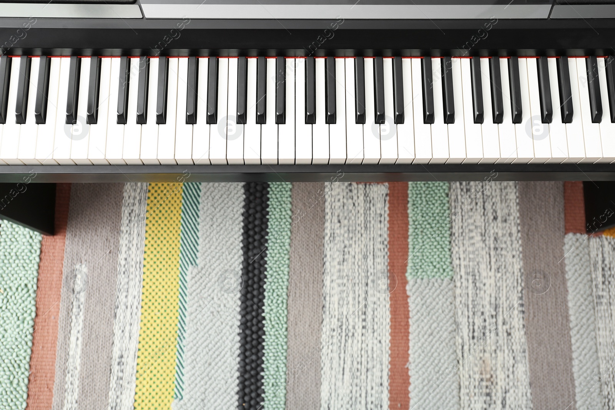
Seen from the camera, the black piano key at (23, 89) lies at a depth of 796 mm.
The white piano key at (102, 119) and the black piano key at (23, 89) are 115 mm apart.
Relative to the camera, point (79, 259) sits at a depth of 1100 mm.
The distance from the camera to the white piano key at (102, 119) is 795 mm.
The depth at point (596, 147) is 796 mm.
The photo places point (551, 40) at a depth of 799 mm.
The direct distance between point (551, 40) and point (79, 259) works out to 878 mm.
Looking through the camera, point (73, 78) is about 801 mm away.
